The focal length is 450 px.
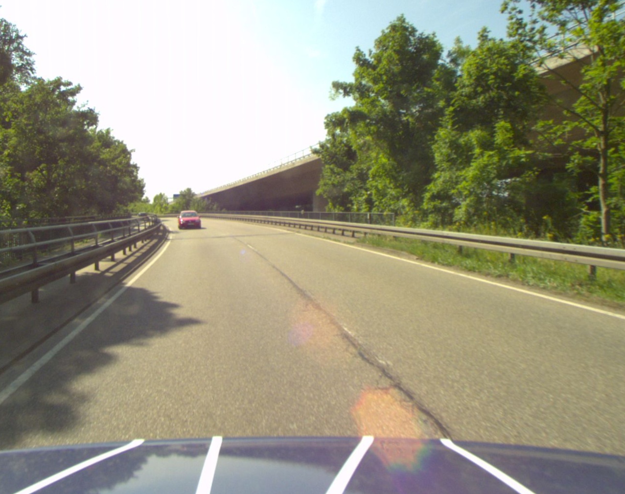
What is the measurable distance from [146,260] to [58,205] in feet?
53.9

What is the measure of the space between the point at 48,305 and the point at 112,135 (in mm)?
67574

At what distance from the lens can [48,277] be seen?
20.0 ft

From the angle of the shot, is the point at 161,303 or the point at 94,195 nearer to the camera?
the point at 161,303

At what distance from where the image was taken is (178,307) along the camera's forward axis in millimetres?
7390

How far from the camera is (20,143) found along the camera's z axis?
947 inches

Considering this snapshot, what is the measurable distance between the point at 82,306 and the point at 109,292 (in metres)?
1.30

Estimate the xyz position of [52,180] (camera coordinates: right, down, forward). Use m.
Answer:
(-18.54, -4.50, 27.67)

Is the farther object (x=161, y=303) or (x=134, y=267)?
(x=134, y=267)

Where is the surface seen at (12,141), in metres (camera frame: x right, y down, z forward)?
(-19.16, -6.54, 24.20)

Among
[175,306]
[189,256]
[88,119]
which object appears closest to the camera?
[175,306]

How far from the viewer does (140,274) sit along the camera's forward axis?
1100cm

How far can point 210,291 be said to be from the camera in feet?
29.0

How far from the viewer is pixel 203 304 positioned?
25.2 ft

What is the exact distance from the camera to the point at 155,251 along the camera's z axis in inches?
650

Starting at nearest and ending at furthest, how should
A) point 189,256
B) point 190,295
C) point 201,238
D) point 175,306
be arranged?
point 175,306 < point 190,295 < point 189,256 < point 201,238

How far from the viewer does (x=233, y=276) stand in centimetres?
1076

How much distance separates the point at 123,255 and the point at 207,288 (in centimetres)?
660

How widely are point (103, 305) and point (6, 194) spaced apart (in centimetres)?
2363

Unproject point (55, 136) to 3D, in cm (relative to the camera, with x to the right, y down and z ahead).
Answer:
(-1667, -695, 2501)

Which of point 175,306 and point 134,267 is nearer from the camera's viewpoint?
point 175,306

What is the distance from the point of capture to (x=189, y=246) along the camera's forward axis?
19.3 m

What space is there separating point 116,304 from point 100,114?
90.9 feet
